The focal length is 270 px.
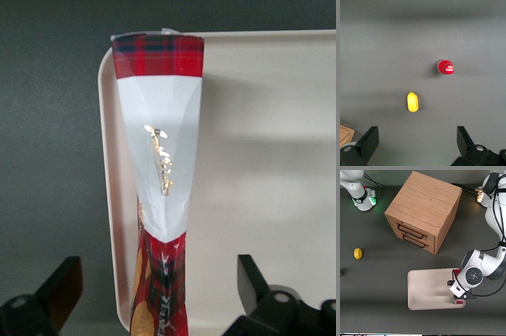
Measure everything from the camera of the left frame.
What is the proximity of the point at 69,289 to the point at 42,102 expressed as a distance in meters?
0.16

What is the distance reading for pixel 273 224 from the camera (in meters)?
0.24

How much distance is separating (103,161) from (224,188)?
0.11 metres

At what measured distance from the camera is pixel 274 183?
9.06 inches

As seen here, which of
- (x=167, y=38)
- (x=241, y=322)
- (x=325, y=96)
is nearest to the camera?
(x=241, y=322)

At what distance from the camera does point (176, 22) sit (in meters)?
0.21

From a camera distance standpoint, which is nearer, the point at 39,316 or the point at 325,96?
the point at 39,316

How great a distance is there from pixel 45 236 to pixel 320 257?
0.25 metres

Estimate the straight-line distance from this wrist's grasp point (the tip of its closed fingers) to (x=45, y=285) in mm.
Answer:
65

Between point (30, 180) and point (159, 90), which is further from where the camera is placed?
point (30, 180)

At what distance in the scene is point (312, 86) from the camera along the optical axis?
215mm

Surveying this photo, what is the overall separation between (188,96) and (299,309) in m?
0.09

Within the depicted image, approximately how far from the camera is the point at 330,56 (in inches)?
8.26

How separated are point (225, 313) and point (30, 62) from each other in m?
0.28

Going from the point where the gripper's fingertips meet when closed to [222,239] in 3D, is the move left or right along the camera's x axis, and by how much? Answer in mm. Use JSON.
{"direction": "right", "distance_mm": 55}

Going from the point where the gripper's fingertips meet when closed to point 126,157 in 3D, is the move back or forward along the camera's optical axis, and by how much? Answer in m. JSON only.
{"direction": "forward", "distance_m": 0.066}

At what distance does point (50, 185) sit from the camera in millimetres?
240

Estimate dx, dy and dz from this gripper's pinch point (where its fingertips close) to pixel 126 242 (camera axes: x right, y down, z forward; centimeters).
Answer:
(-3.0, 1.2, 8.1)

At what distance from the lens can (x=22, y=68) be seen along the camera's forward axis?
22.2cm

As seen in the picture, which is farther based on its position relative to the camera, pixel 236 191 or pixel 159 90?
pixel 236 191

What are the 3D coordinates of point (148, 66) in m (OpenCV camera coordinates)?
(-0.008, -0.041, 0.110)

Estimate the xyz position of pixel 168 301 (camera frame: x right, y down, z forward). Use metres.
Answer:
(0.000, 0.063, 0.127)

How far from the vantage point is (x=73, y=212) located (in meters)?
0.24

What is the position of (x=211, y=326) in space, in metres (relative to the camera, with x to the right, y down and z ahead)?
(0.042, 0.153, 0.258)

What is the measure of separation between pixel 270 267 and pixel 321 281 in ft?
0.17

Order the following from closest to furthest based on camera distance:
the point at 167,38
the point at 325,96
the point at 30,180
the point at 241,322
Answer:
the point at 241,322, the point at 167,38, the point at 325,96, the point at 30,180

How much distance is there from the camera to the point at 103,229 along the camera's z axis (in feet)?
0.81
